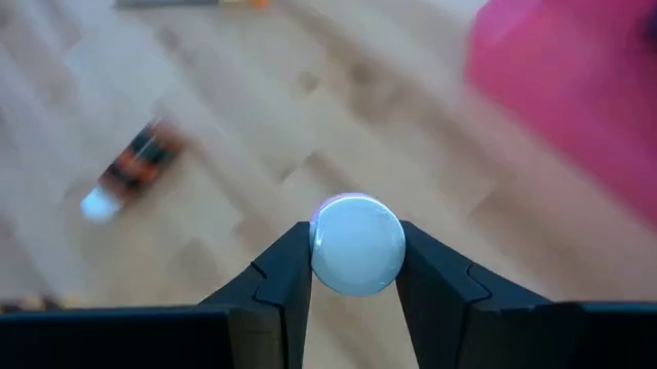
[request] distance camera the point at (439, 212)
No need to be exact.
[reply] Around 27 cm.
[request] Let me check the distance from the point at (168, 210) to the point at (390, 246). No need to be exact.
[reply] Around 27 cm.
[request] Distance between the point at (138, 281) and the point at (282, 319) please
No need to be exact.
[reply] Around 29 cm.
[request] Distance, the point at (644, 315) to the point at (158, 22)? No need to be exact.
[reply] Around 43 cm.
[request] What's the front-to-back distance from the point at (644, 315) to the point at (282, 319), relative to the camera? No need to be exact.
[reply] Around 3 cm.
[request] Which is nearer to the camera, would you say: the point at (138, 281) or the point at (390, 246)?
[reply] The point at (390, 246).
[request] In this picture, how far from the camera is the point at (158, 22)? No need to be exact.
[reply] Around 35 cm.
